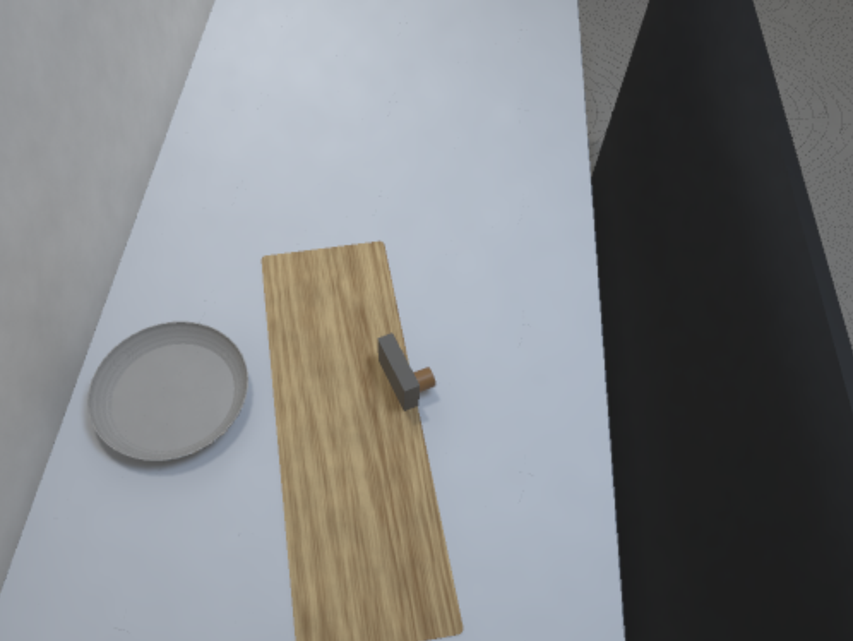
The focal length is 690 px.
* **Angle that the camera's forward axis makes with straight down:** 35 degrees
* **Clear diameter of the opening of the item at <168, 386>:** 0.231 m
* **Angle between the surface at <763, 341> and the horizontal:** 90 degrees
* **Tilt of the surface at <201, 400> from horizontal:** 0 degrees
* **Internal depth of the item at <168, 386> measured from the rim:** 0.025 m
